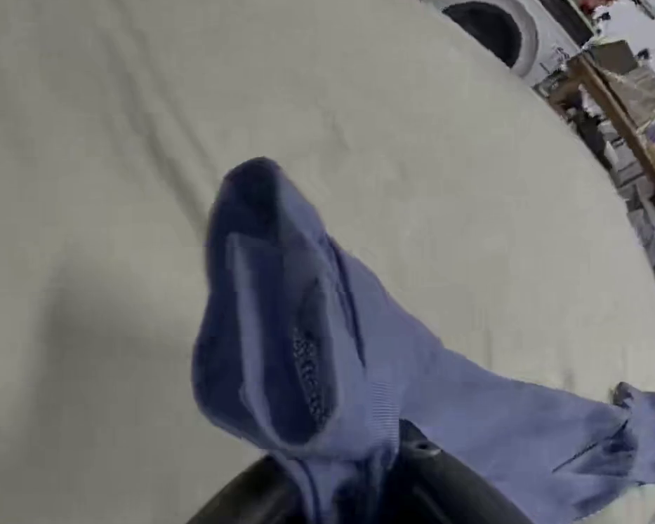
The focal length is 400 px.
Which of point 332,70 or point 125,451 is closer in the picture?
point 125,451

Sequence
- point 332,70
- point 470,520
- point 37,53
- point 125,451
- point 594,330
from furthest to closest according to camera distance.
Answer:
point 594,330 > point 332,70 > point 37,53 > point 125,451 > point 470,520

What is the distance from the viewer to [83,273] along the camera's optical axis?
0.160 metres

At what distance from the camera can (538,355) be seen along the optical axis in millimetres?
347

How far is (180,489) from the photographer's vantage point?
0.147m

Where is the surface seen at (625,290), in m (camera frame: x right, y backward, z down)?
(0.590, -0.647, 0.061)

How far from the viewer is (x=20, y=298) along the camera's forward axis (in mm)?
139

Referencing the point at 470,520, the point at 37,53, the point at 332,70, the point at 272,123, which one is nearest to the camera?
the point at 470,520

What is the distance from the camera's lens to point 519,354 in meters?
0.328

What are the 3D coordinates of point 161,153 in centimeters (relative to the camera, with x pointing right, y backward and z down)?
(-9.4, -20.8, -6.0)

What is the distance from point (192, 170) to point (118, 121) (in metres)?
0.053

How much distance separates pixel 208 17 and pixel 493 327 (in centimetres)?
35.7

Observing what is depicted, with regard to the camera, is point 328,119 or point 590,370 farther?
point 590,370

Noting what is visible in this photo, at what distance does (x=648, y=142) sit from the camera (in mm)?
1397

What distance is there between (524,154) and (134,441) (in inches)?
25.94

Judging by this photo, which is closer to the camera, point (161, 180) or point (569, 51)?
point (161, 180)

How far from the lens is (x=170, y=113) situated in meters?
0.222

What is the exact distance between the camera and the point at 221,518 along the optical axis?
65mm

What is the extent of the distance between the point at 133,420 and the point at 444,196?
32.0 cm

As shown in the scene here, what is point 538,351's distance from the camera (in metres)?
0.350

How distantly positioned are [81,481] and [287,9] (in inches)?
16.84

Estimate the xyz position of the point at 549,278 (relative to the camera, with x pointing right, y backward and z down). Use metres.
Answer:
(0.267, -0.434, 0.021)

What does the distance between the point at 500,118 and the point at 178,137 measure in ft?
1.865
